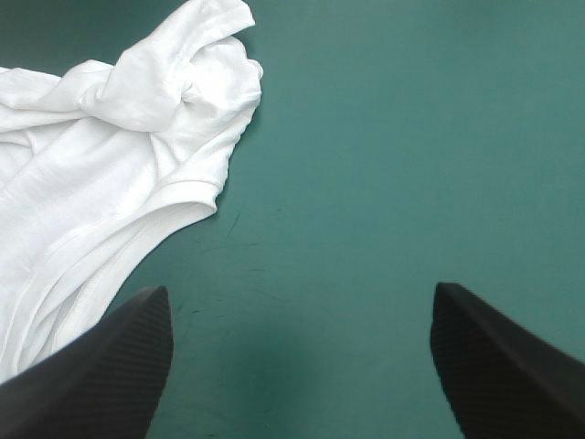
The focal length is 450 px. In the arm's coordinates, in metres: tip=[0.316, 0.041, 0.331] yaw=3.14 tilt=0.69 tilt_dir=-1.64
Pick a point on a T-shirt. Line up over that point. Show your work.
T-shirt: pixel (110, 155)
Spot straight below the gripper: (272, 340)
Offset right in the picture ≈ -0.144 m
Offset up in the picture ≈ 0.148 m
Picture right, in the arm's axes = (cos(yaw), sin(yaw)) = (cos(3.14), sin(3.14)) = (-1.000, 0.002)
Picture up, in the arm's axes = (-sin(yaw), cos(yaw)) = (-0.002, -1.000)
Move = offset right × picture right + offset up × picture up = -0.144 × (-1.000, 0.002) + 0.148 × (-0.002, -1.000) = (0.144, -0.148) m
Target = tip + move = (0.316, 0.041) + (0.144, -0.148) = (0.460, -0.107) m
Length of the move = √(0.144² + (-0.148)²) = 0.206 m
Lined up to begin with (within 0.02 m)? 0.206 ≥ 0.02, so no
